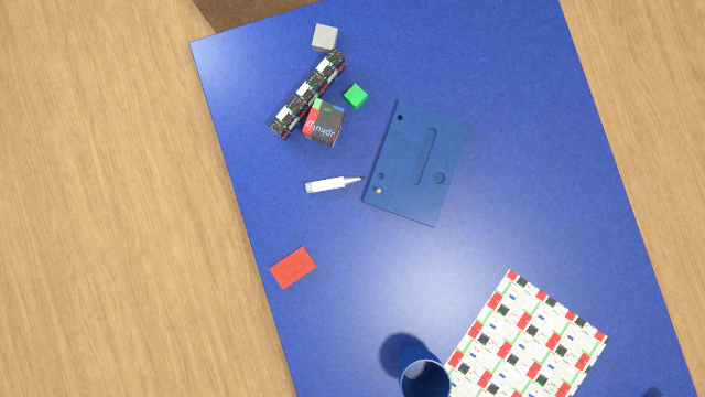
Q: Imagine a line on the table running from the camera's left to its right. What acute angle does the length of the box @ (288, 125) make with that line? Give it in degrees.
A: 51 degrees
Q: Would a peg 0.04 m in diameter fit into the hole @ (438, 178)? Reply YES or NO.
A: NO
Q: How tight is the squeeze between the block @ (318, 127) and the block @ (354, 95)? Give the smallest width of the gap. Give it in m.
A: 0.02 m
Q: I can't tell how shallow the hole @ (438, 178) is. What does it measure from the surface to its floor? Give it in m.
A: 0.01 m
